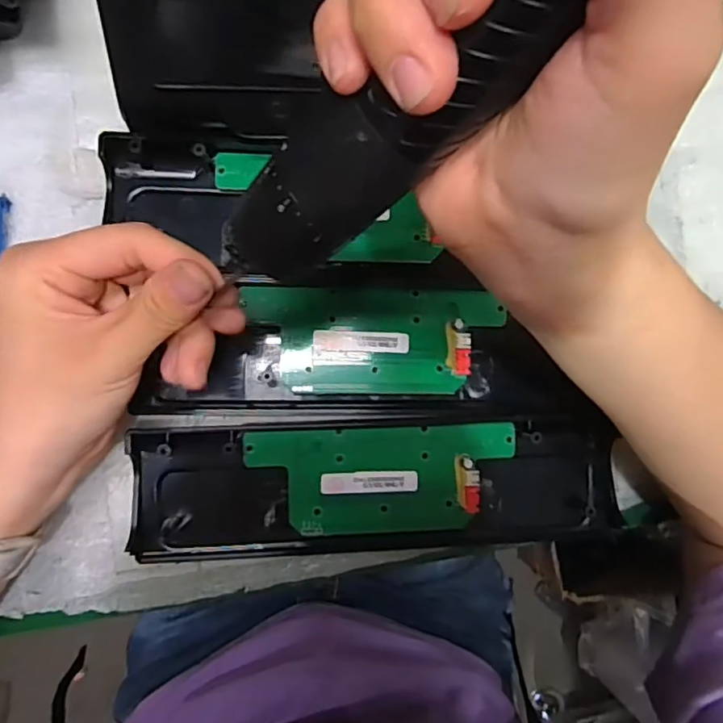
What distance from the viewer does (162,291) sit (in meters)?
0.204

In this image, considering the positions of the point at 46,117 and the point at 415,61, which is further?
the point at 46,117

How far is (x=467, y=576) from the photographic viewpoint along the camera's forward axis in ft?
1.519

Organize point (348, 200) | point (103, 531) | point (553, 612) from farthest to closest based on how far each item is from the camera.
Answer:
point (553, 612), point (103, 531), point (348, 200)

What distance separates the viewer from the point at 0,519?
22.2cm

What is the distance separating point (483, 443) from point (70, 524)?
211 millimetres

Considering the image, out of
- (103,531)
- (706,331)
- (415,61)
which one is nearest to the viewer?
(415,61)

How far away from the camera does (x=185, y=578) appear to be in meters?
0.293

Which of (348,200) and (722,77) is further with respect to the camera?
(722,77)

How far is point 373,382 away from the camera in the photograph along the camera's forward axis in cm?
29.6

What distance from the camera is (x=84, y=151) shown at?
293 mm

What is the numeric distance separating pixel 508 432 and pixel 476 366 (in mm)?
38

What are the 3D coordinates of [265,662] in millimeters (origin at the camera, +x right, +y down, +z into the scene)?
(-67, 212, 402)

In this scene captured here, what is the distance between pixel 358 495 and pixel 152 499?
103 millimetres

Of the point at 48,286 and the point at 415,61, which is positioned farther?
the point at 48,286

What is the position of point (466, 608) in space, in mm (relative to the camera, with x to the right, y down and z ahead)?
(85, 199, 459)

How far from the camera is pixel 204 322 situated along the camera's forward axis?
0.764ft

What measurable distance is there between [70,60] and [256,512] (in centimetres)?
25.4

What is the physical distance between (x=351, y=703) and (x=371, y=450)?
18.9 cm

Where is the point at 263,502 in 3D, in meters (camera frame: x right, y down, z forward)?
(-0.050, 0.072, 0.292)

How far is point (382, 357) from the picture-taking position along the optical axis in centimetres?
29.4

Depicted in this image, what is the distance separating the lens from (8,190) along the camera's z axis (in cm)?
28.6

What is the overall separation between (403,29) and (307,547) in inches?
9.64
